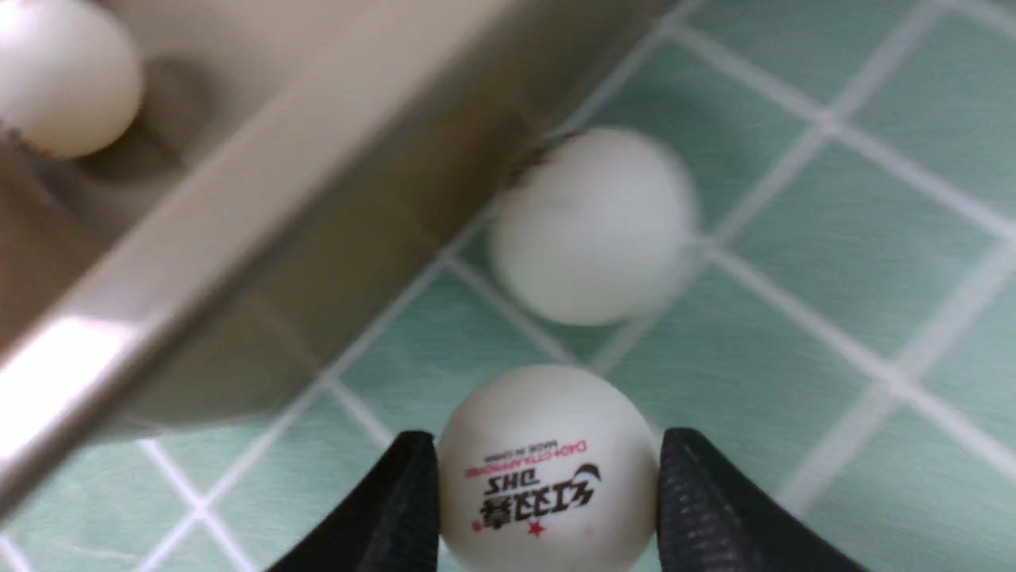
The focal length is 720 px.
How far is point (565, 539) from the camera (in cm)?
10.1
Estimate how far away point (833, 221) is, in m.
0.171
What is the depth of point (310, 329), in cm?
15.4
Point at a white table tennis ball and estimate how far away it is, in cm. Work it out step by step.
Location: (548, 454)
Opposite edges: (440, 468), (658, 468)
Apparent span = 658 - 440 = 218 px
Real span ≈ 3.3 cm
Distance from the camera = focal length · real span / apparent span = 720 · 3.3 / 218 = 10.9 cm
